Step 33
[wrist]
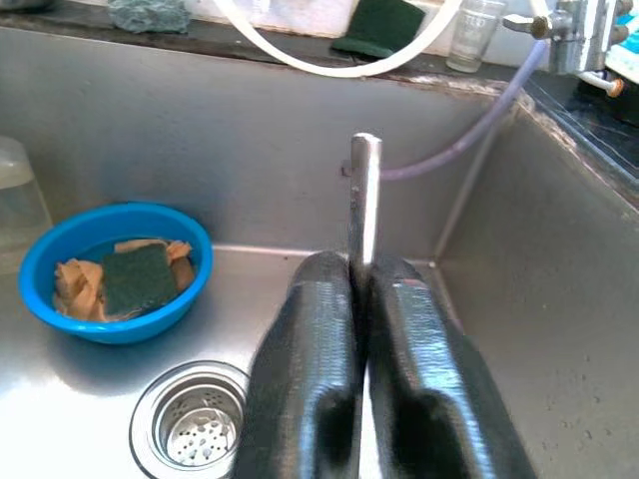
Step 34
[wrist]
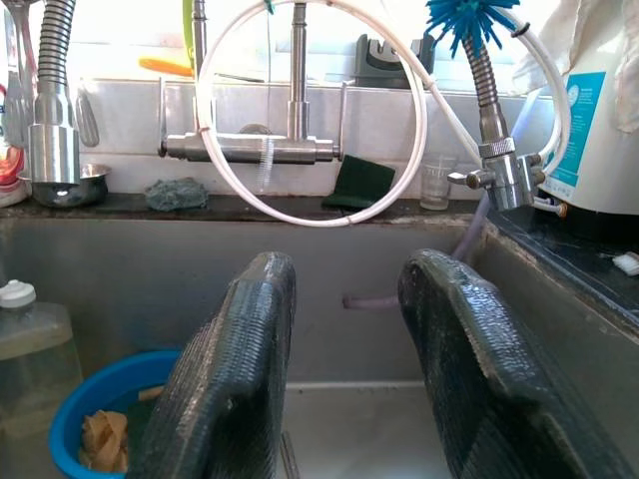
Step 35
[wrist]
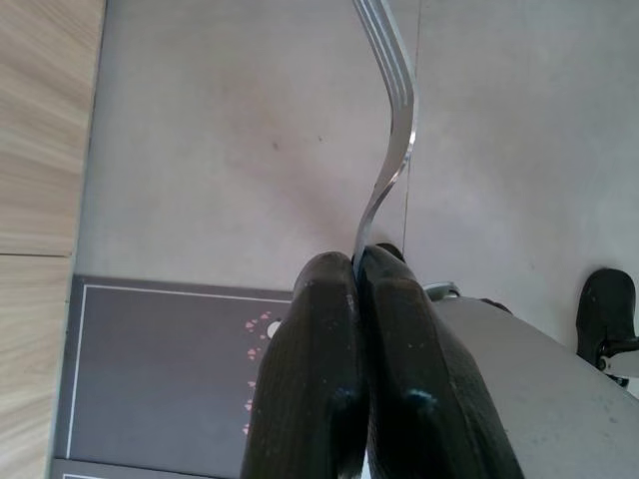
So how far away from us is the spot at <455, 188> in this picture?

about 64.4 cm

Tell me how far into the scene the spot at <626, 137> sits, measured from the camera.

about 61.4 cm

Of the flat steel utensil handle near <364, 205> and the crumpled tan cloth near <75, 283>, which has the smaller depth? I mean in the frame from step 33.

the flat steel utensil handle

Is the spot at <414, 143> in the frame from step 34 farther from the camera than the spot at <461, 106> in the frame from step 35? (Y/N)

N

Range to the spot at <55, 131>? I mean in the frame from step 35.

about 62.8 cm

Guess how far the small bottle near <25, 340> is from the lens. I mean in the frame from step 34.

about 39.1 cm

